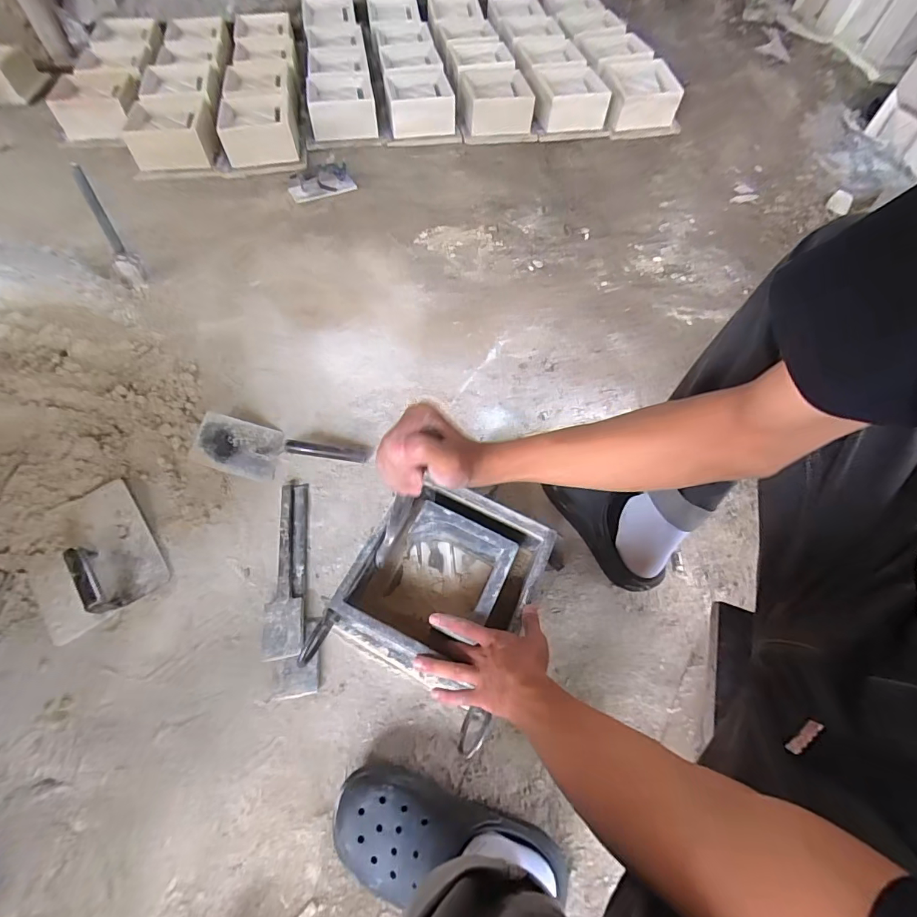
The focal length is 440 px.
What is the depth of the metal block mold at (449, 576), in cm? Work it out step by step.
Opposite edges: (302, 656), (556, 535)
True span ≈ 39.6 cm
Apparent span = sqrt((556 - 302)^2 + (656 - 535)^2) = 281 px
Distance from the camera = focal length * true span / apparent span = 440 * 39.6 / 281 = 62.0 cm
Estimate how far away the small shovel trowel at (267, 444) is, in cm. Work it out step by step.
Opposite edges: (200, 425), (367, 463)
True span ≈ 29.9 cm
Apparent span = sqrt((367 - 200)^2 + (463 - 425)^2) = 171 px
Distance from the camera = focal length * true span / apparent span = 440 * 29.9 / 171 = 76.9 cm
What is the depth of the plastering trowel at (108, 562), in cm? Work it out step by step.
Opposite edges: (32, 591), (151, 529)
True span ≈ 20.4 cm
Apparent span = sqrt((151 - 32)^2 + (591 - 529)^2) = 134 px
Distance from the camera = focal length * true span / apparent span = 440 * 20.4 / 134 = 67.0 cm
